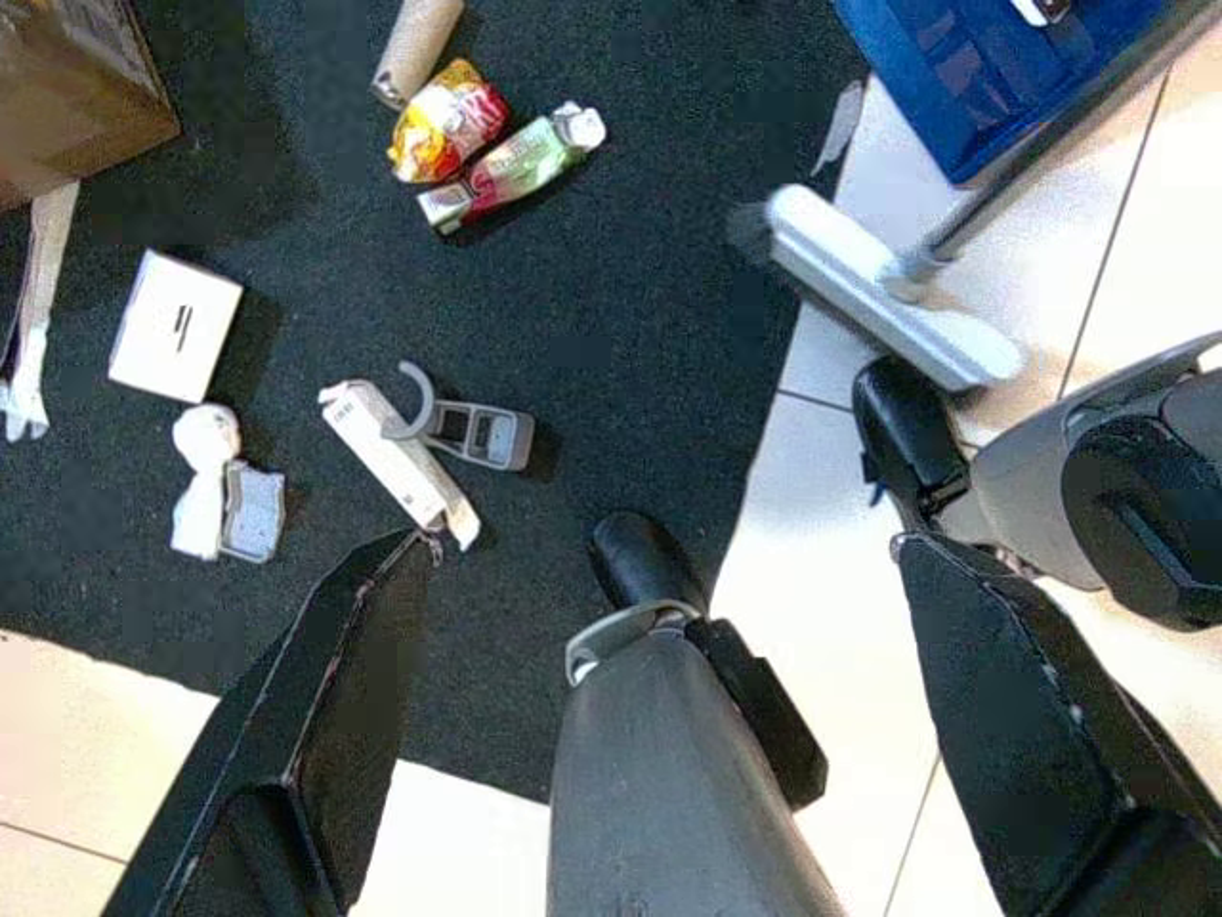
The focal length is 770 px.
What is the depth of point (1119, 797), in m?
0.064
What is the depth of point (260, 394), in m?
0.653
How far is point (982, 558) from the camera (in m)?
0.094
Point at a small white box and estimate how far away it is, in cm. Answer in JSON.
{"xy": [178, 325], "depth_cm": 60.1}
